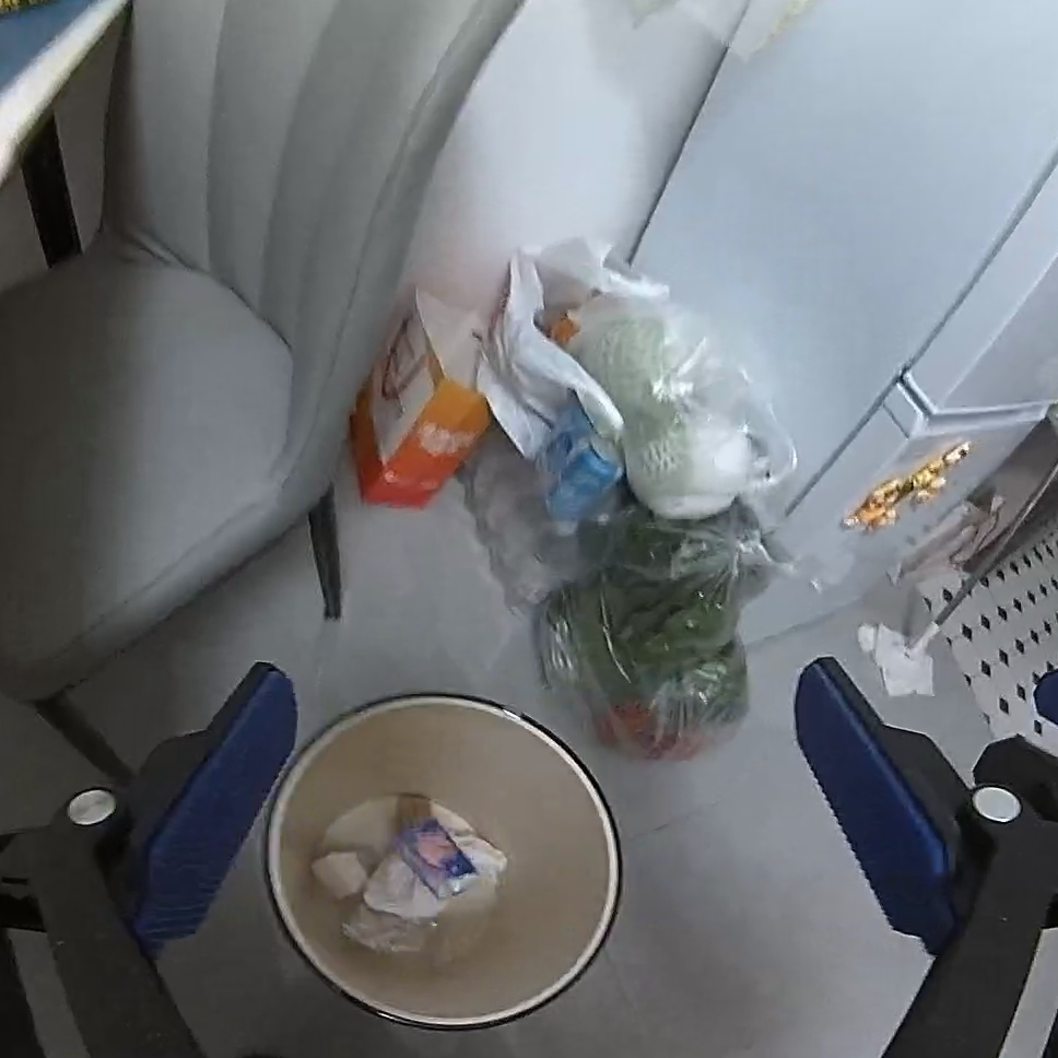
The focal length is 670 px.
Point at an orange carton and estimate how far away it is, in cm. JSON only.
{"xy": [418, 419], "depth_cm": 90.4}
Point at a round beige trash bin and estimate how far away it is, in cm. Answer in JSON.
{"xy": [466, 753], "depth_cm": 52.0}
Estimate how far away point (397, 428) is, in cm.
95.3
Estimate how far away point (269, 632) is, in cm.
86.0
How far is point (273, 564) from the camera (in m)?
0.919
